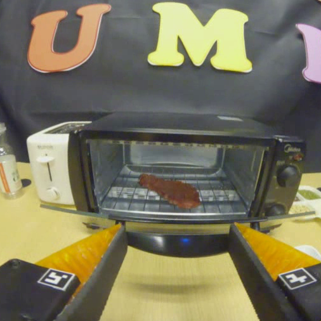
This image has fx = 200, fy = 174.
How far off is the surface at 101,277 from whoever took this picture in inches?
Approximately 3.5 in

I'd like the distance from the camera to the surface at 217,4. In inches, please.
Approximately 19.6 in

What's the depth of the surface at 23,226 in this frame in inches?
Approximately 12.1 in

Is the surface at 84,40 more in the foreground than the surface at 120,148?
No

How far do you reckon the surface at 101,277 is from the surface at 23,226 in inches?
Approximately 13.0 in

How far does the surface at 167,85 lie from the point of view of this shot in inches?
Approximately 23.1 in

